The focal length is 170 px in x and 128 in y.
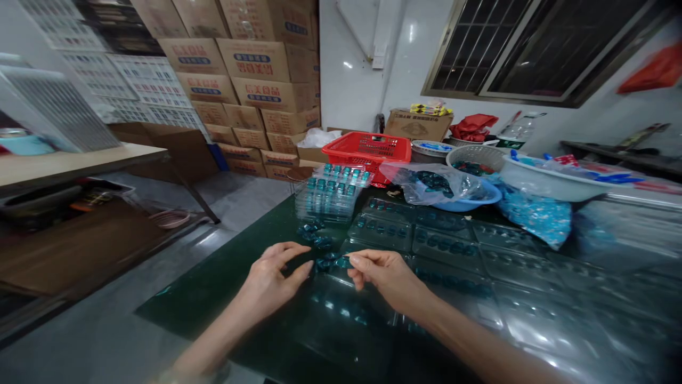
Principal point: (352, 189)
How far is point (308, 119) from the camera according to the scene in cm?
146.9

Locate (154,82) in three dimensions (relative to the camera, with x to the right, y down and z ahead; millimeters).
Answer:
(-1755, -1258, 1495)

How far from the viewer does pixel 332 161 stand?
670 mm

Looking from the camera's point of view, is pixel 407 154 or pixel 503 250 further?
pixel 407 154

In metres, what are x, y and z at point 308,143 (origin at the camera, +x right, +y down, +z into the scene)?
(-0.357, -0.496, 1.385)

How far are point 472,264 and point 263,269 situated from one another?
1.369 ft

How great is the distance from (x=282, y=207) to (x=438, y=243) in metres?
0.446

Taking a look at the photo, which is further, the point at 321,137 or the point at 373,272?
the point at 321,137

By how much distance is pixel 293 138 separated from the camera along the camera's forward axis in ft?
4.848

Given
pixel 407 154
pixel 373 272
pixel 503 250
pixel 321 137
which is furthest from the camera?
pixel 321 137

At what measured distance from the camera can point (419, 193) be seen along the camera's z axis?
1.552 ft

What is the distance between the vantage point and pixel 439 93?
5.287 ft

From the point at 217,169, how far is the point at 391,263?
2.303 metres

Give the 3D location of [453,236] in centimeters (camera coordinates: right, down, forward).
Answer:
(26.9, 17.2, 44.5)

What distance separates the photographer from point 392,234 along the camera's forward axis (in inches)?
17.15

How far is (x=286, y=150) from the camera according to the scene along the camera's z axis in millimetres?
1622

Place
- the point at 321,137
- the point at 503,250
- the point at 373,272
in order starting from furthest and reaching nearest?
the point at 321,137 → the point at 503,250 → the point at 373,272

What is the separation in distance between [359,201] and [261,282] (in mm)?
395

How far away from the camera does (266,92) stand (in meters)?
1.255

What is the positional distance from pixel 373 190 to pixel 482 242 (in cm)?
36.7

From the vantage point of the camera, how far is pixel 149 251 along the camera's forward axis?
3.544ft

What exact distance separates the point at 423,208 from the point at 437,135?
0.885 m
